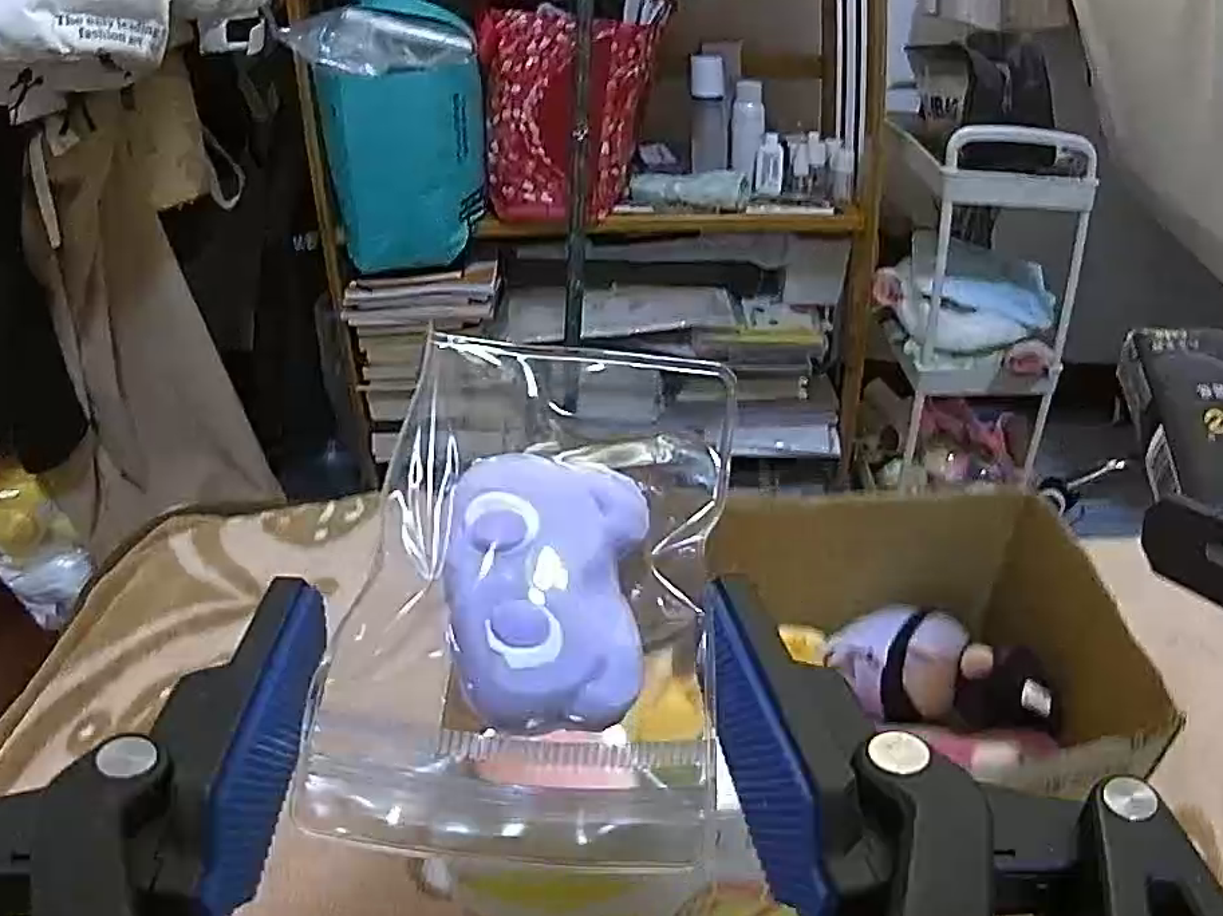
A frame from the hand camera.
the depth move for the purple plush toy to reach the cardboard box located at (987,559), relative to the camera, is farther
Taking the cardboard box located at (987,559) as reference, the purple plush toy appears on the left side in the photo.
